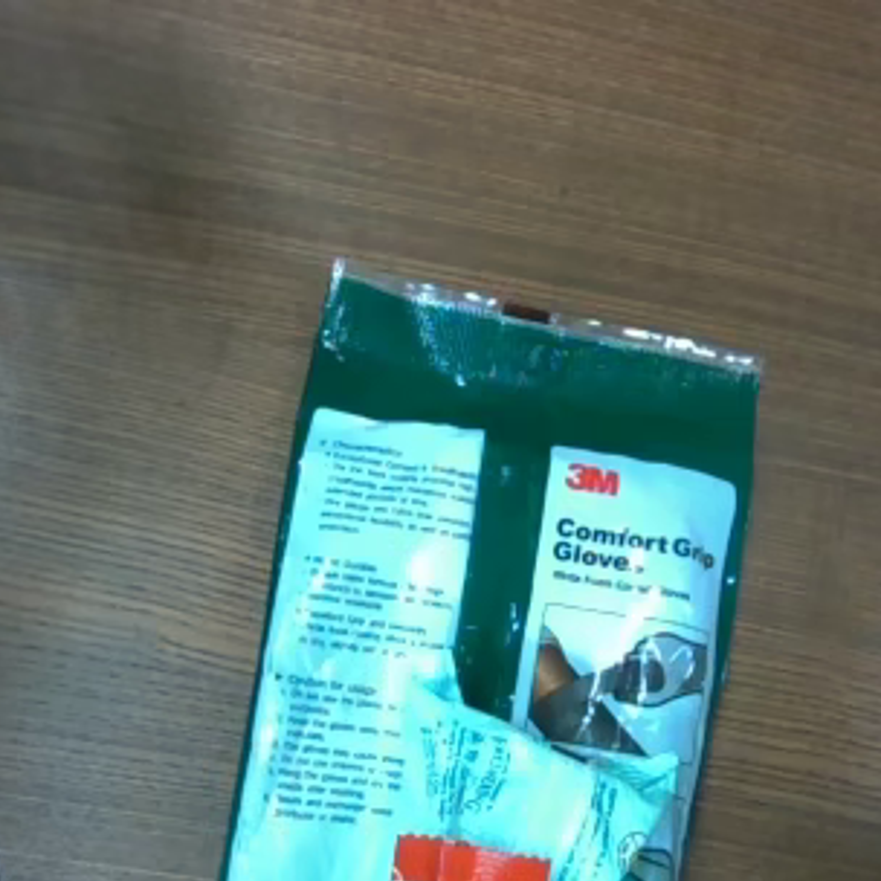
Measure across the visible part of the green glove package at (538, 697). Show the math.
Physical span ≈ 12.5 cm
Edge pixels: (264, 651), (704, 725)
Apparent span = sqrt((704 - 264)^2 + (725 - 651)^2) = 446 px
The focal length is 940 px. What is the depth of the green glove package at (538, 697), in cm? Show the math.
Depth = focal length * physical span / apparent span = 940 * 12.5 / 446 = 26.3 cm
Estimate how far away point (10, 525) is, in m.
0.265
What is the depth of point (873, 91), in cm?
33.1
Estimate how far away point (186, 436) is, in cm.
27.6
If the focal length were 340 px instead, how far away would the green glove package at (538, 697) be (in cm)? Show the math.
Depth = focal length * physical span / apparent span = 340 * 12.5 / 446 = 9.5 cm
